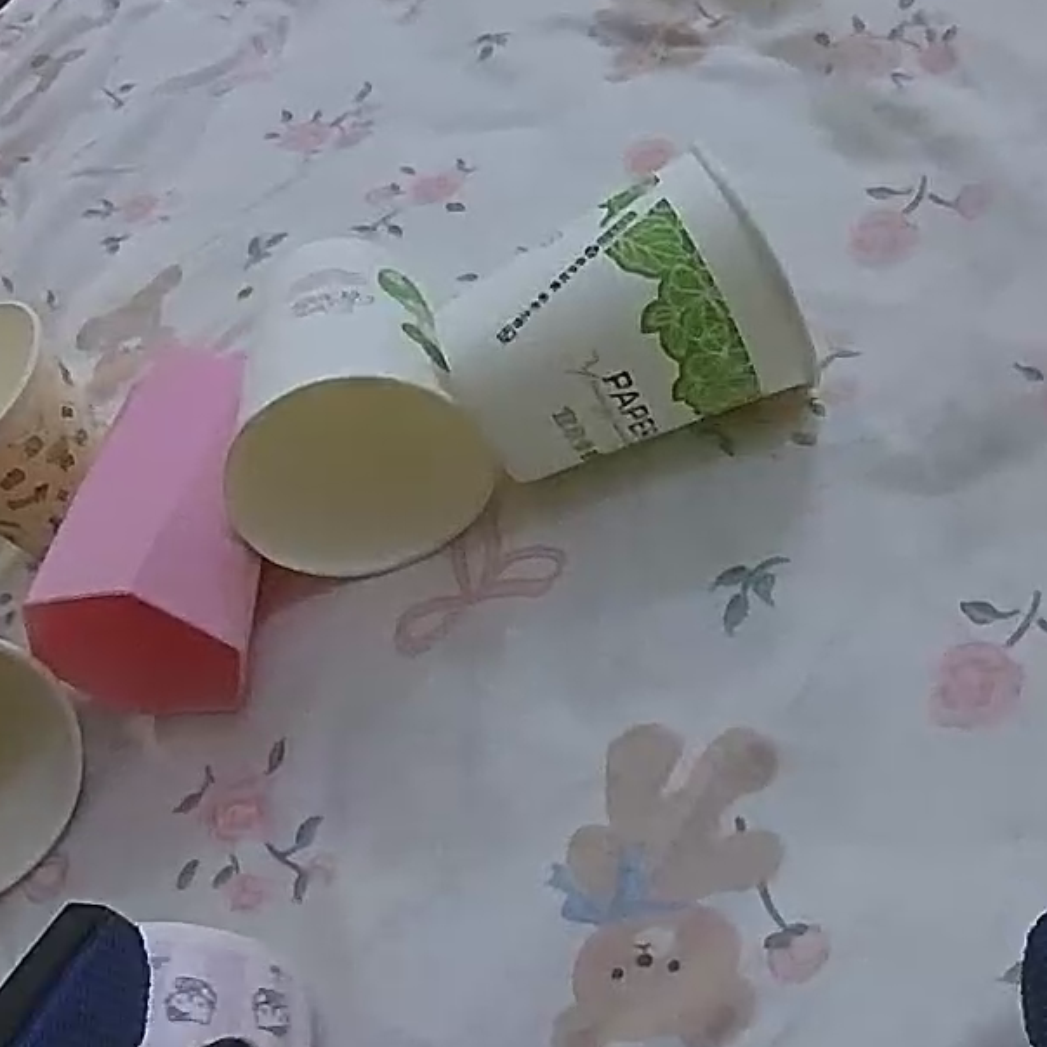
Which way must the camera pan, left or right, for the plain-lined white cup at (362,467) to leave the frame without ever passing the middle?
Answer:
right
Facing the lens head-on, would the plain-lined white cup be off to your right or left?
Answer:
right
